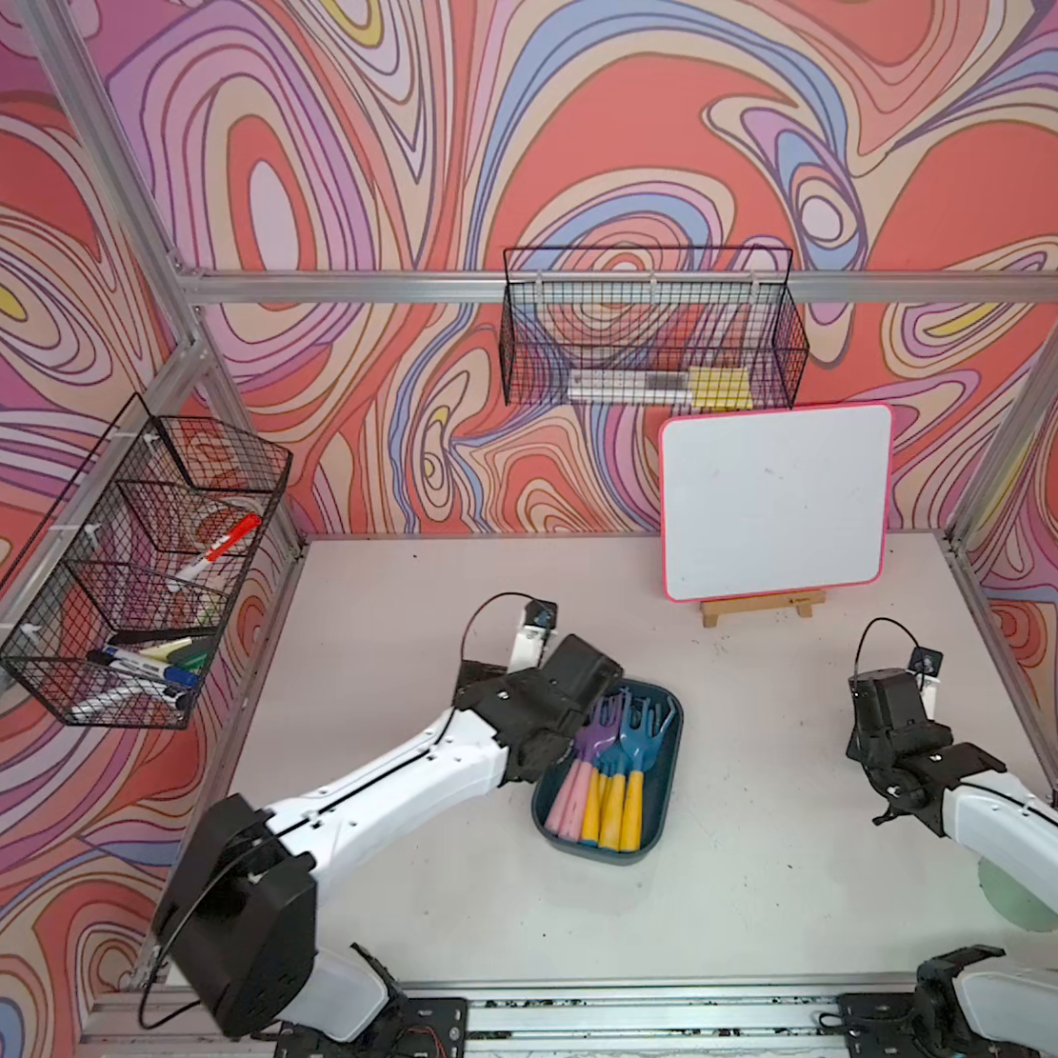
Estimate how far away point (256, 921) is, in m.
0.425
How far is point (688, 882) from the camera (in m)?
0.861
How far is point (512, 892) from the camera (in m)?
0.874
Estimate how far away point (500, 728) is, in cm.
57.0
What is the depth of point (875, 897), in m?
0.852
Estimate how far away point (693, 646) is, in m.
1.089
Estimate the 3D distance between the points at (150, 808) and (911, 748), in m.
0.894
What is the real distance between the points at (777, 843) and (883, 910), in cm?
13.9
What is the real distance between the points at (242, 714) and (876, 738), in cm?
90.1
